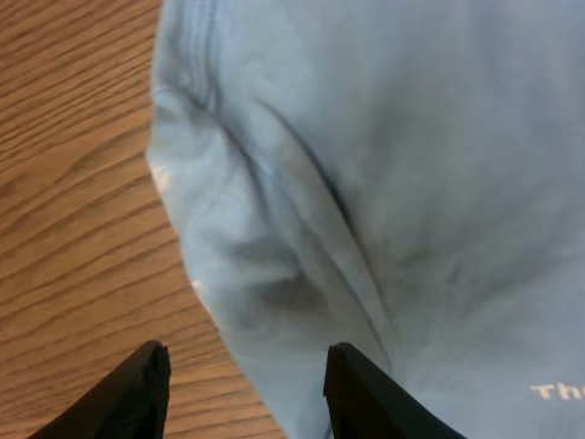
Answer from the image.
Question: Is the gripper lined up with the fabric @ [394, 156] to within 2.7 cm?
Answer: No

